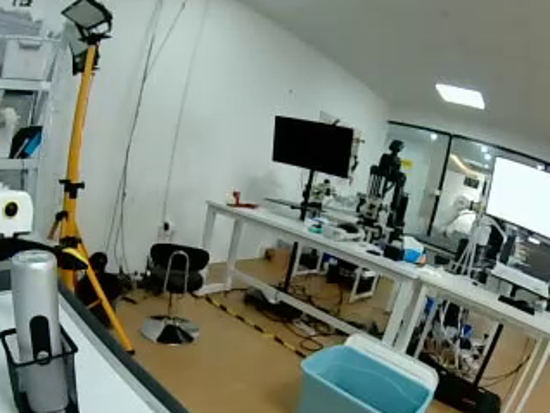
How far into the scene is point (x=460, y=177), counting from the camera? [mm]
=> Estimated at 5282 mm.
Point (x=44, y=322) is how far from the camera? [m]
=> I'd estimate 0.293 m.
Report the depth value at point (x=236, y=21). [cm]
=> Looks like 312.4 cm.
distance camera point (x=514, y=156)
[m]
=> Depth: 4.698 m.
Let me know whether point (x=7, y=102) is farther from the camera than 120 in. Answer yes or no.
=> No
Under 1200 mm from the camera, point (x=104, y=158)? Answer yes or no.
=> No
